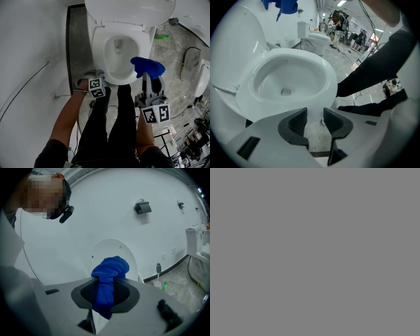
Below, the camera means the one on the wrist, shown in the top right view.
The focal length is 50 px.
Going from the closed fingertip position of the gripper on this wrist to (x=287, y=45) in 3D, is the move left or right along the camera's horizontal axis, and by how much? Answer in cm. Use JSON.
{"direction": "left", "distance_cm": 59.9}

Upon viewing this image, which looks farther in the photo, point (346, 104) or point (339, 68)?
point (339, 68)

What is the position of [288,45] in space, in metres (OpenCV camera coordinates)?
(-0.586, -0.837, 0.844)

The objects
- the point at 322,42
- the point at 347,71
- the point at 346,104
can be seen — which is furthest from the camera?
the point at 347,71

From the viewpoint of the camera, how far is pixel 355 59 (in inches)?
57.73

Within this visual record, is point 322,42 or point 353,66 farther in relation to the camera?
point 353,66

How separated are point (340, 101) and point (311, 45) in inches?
47.15

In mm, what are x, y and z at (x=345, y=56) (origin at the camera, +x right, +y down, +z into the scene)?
(1021, -908, 1383)

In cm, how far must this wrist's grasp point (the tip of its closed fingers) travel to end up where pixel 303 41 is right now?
125.2

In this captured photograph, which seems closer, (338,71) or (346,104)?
(346,104)

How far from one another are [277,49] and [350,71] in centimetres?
130.9

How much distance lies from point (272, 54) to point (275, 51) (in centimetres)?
2.9

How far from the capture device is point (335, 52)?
1.393 metres

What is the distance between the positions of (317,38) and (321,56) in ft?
1.431

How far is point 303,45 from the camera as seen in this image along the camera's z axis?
96.9 cm

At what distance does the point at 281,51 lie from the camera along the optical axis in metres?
0.215

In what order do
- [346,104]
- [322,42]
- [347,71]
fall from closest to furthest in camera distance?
[346,104]
[322,42]
[347,71]

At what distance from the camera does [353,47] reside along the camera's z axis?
7.722ft

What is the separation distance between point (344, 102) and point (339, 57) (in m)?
1.284

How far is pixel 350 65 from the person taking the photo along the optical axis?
1132mm

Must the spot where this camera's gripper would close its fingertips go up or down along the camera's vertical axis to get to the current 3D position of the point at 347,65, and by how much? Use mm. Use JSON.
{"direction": "up", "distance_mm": 508}

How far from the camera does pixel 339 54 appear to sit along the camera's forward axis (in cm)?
138.0

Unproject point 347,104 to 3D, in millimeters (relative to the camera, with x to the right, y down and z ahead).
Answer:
(459, 299, 596)

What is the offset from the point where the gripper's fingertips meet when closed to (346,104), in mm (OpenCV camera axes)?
(433, 239, 486)

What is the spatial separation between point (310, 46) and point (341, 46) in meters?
2.075

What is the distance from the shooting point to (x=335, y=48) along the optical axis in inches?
62.48

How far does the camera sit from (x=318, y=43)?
822 millimetres
